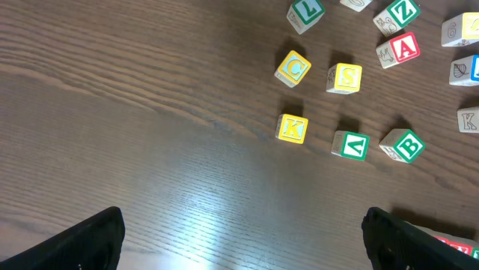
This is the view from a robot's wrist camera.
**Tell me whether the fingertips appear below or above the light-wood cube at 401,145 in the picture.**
below

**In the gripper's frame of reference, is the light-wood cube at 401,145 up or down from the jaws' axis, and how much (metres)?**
down by 0.064 metres

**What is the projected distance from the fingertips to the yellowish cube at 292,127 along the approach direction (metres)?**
0.190 metres

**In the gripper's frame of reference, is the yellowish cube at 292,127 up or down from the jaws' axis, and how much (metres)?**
down by 0.046 metres

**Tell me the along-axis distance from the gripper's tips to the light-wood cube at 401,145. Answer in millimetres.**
182 millimetres

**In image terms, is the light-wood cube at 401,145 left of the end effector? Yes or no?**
no

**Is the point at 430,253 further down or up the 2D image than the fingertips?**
down

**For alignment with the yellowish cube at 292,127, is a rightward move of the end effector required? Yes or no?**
yes

